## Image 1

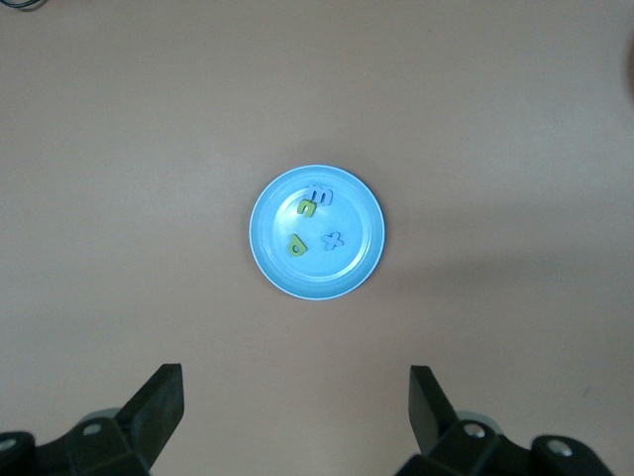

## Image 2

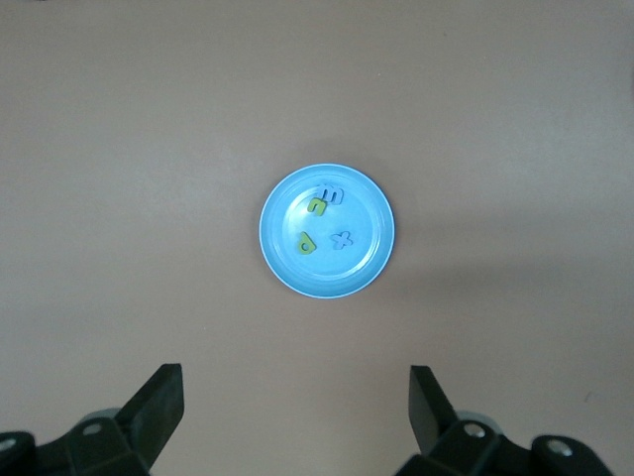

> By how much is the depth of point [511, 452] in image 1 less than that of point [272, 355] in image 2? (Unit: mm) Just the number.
516
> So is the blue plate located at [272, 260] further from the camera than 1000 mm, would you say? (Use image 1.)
no
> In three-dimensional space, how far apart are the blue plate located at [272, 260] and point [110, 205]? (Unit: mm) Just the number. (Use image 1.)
272
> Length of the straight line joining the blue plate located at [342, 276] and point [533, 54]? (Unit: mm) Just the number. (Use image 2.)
432
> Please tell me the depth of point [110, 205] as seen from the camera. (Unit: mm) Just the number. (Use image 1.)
602
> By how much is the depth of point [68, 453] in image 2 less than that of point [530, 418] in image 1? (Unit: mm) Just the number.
514
